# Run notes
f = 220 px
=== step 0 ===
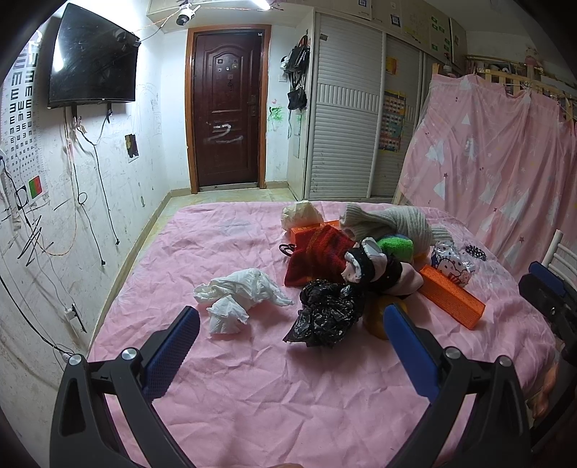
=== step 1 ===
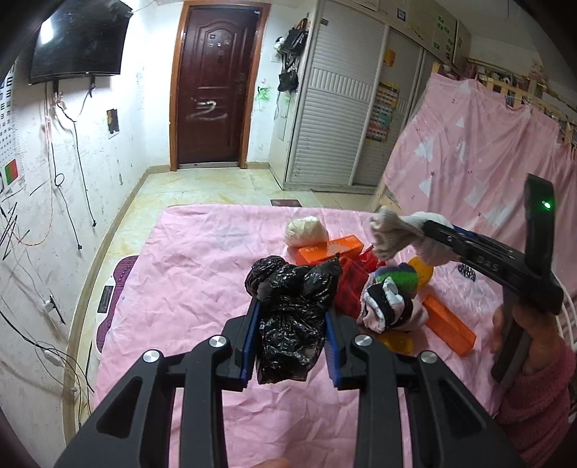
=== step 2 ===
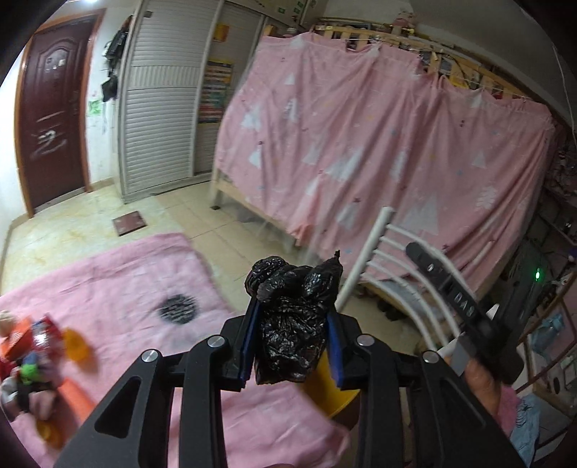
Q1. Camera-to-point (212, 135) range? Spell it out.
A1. Eighty inches.

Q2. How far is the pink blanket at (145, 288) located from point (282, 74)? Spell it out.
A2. Fifty-eight inches.

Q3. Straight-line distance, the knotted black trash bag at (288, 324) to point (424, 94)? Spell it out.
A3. Forty-seven inches.

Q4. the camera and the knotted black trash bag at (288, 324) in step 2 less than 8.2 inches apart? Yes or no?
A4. Yes.

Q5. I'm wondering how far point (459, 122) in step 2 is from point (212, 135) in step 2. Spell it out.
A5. Eighty-six inches.

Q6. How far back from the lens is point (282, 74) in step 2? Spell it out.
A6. Forty-five inches.

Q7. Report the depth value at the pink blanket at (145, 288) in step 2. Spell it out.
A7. Ten inches.

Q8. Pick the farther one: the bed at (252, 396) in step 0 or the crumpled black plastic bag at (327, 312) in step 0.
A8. The crumpled black plastic bag.

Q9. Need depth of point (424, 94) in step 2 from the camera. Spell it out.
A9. Twenty-nine inches.

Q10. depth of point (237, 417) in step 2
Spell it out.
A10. Seven inches.

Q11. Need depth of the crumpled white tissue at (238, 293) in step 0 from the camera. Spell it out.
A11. Seven inches.

